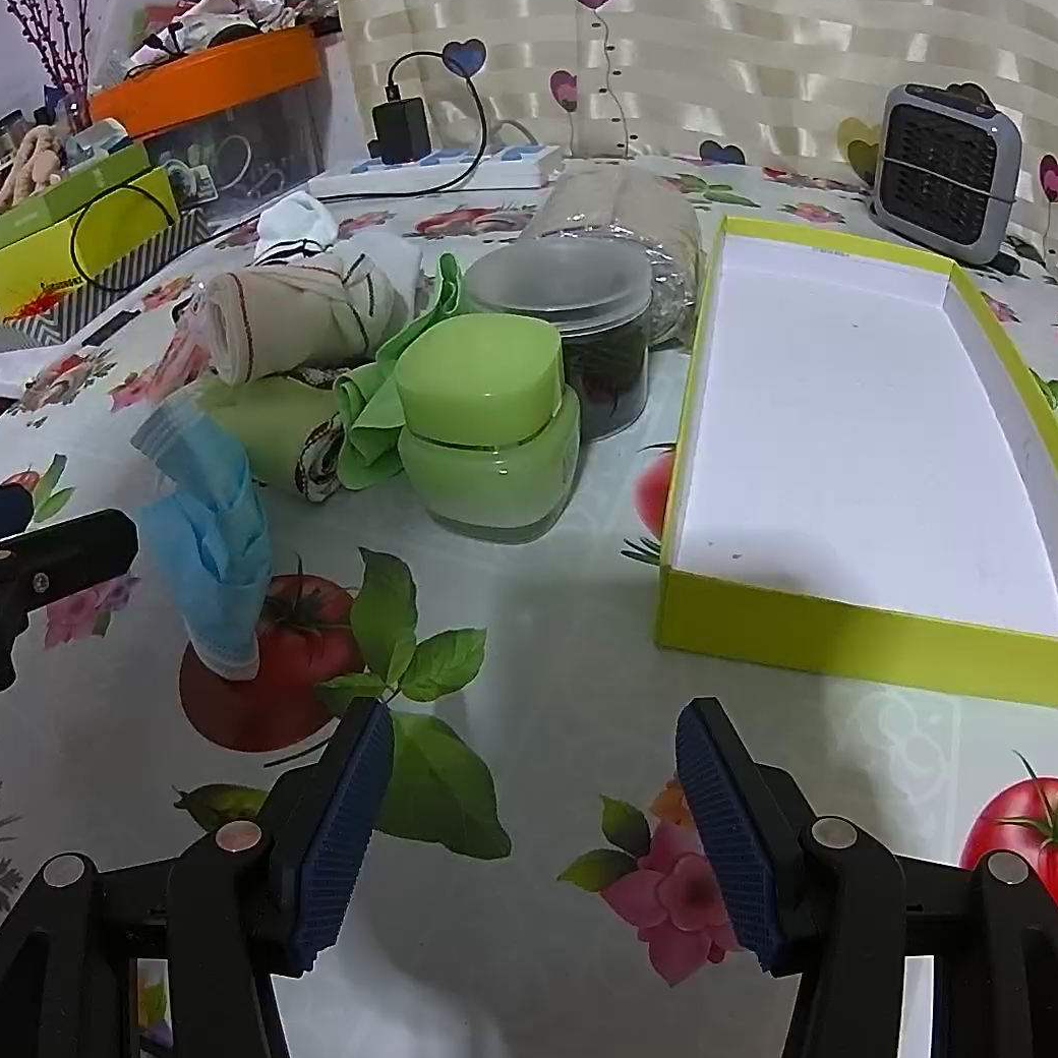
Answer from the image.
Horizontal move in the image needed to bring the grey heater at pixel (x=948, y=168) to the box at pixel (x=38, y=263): left.
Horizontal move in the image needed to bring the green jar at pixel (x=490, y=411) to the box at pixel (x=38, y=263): left.
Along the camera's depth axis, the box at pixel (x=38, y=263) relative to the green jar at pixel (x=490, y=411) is farther.
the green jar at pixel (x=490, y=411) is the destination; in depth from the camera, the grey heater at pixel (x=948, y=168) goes closer
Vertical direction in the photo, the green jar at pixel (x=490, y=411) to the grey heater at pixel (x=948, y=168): up.
